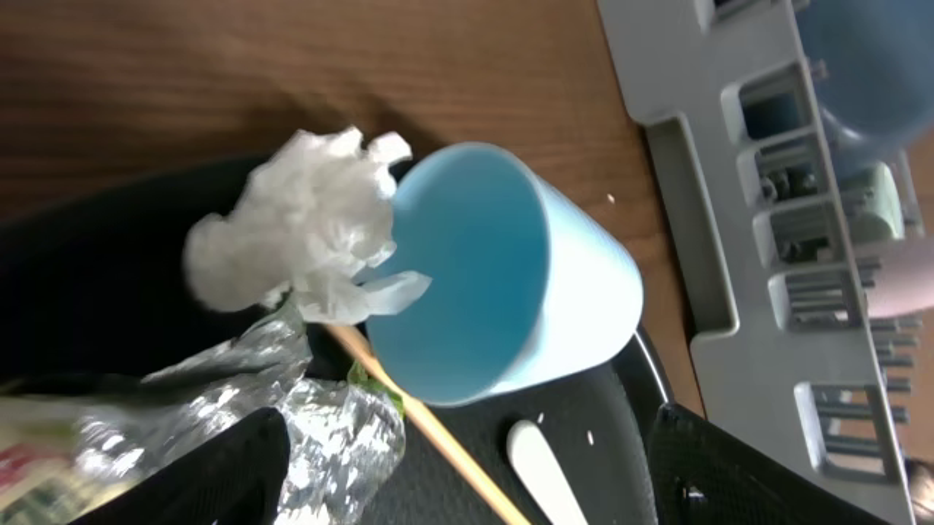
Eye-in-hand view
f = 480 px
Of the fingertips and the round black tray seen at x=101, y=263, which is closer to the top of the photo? the round black tray seen at x=101, y=263
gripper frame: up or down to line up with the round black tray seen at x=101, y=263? up
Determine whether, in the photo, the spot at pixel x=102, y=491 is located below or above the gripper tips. below
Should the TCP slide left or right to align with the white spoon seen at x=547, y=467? right
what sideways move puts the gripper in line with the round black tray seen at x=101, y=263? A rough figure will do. left by 9 centimetres
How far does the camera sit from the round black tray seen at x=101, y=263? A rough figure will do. 12 centimetres
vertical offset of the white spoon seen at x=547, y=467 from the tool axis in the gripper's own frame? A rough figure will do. down by 10 centimetres
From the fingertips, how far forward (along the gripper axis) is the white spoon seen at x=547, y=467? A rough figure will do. 8 centimetres
